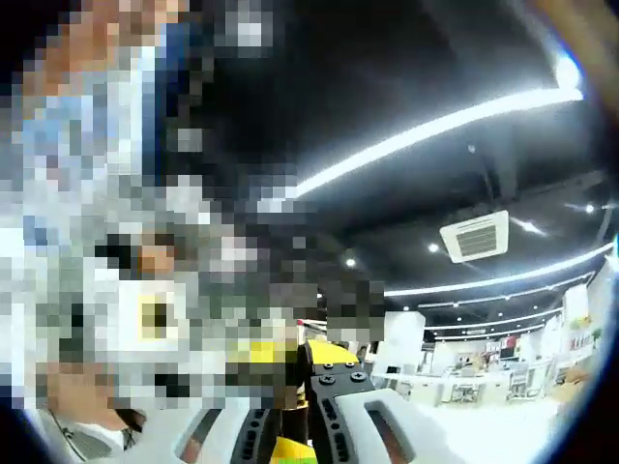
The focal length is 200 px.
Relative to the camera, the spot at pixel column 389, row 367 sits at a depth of 4.82 m.
